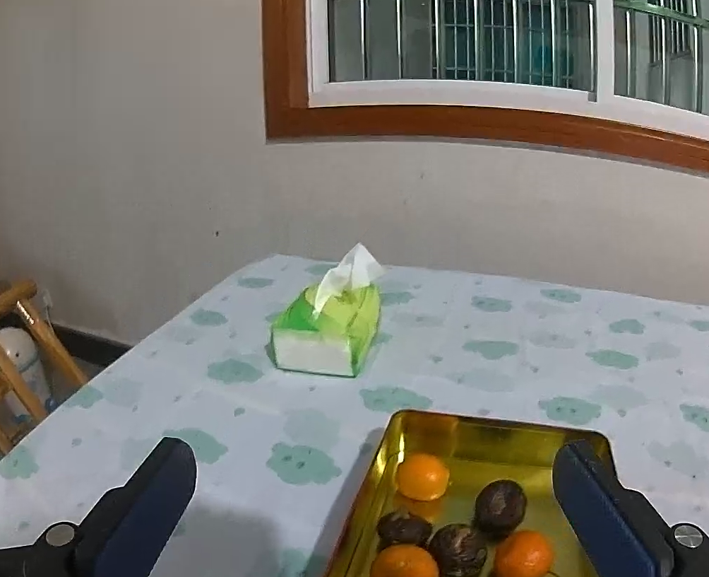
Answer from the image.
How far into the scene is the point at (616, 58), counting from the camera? Around 81.2 centimetres.
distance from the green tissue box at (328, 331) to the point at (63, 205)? Around 146.1 centimetres.
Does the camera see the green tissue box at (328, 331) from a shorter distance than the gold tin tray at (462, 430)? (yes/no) No.
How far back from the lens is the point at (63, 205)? Around 136.4 centimetres.
